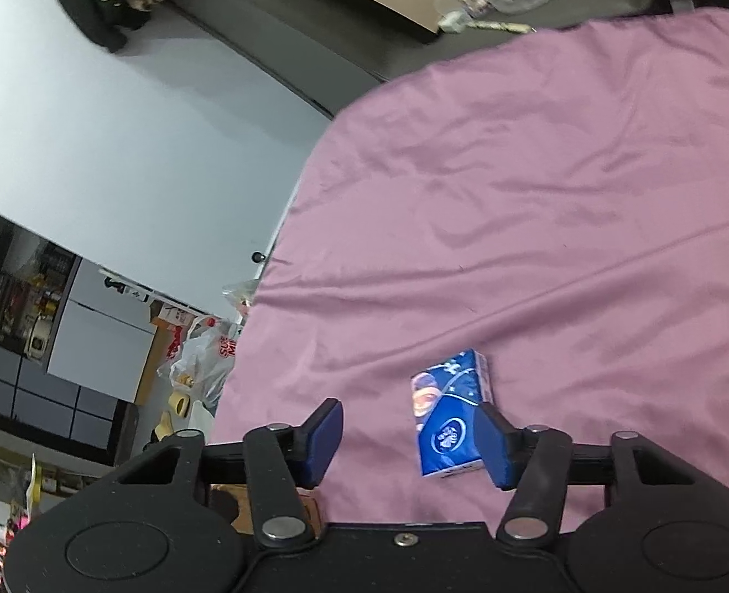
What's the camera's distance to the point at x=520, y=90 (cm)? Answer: 31.9
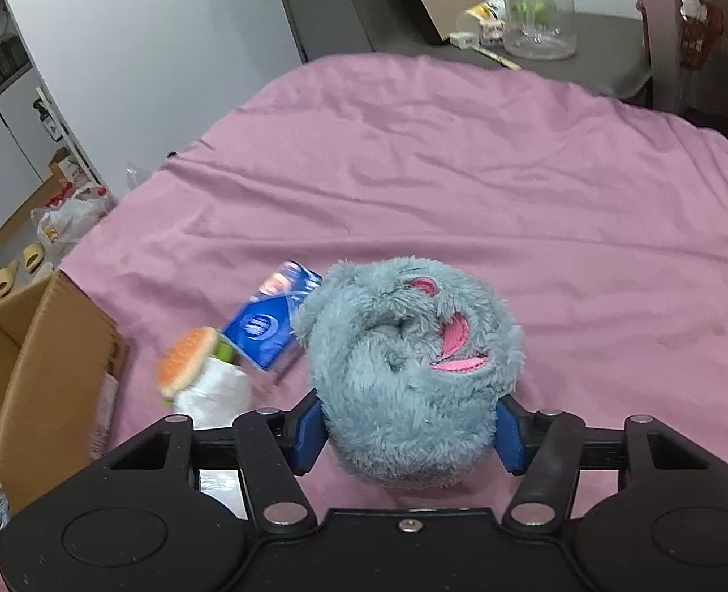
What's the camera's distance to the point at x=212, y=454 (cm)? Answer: 9.1
